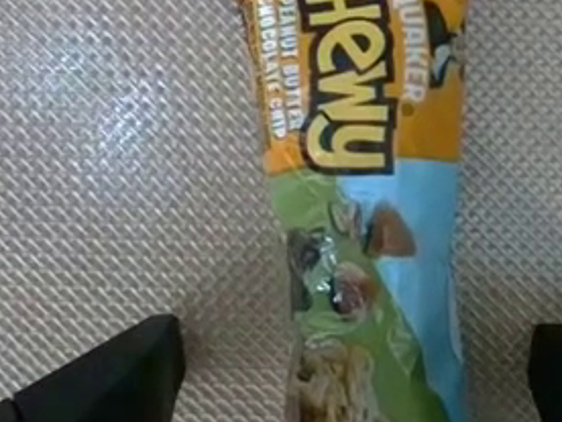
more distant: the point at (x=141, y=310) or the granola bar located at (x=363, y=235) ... the point at (x=141, y=310)
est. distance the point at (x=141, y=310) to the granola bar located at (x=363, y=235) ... 0.05 m
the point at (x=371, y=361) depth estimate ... 0.09 m
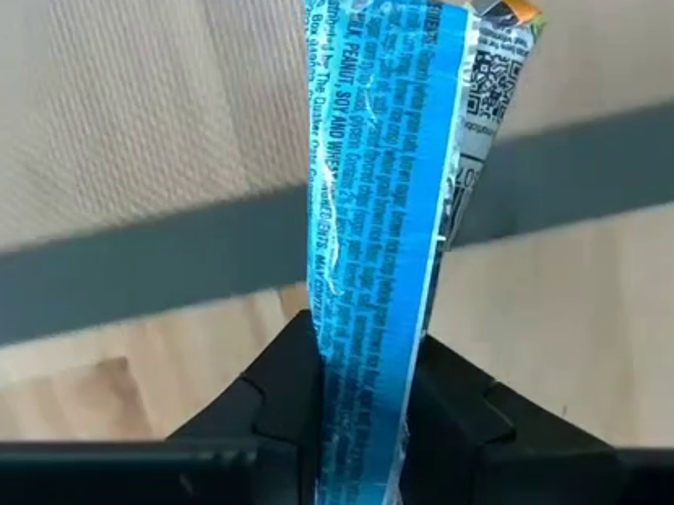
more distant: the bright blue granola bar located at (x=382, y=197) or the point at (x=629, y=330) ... the point at (x=629, y=330)
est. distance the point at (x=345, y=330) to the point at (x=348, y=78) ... 0.04 m
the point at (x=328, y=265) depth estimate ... 0.08 m
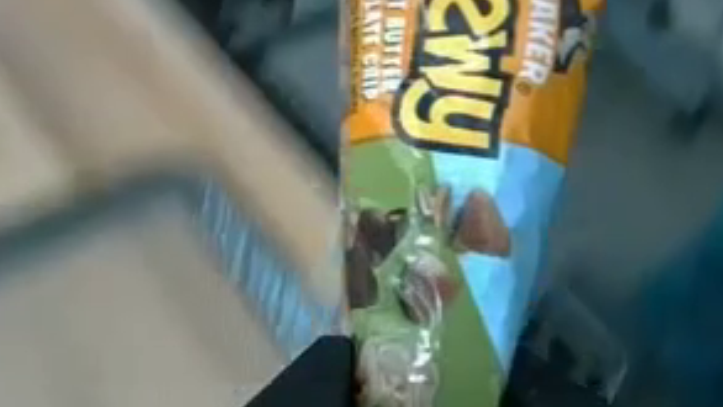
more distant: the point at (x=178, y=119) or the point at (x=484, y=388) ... the point at (x=178, y=119)
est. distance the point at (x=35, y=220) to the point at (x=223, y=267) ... 0.08 m
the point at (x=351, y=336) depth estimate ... 0.10 m
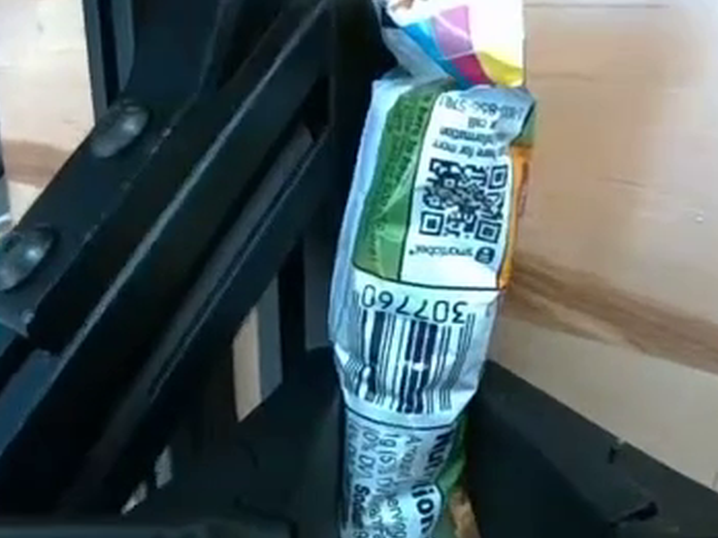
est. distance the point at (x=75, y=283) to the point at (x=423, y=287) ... 0.04 m
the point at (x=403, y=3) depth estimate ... 0.09 m
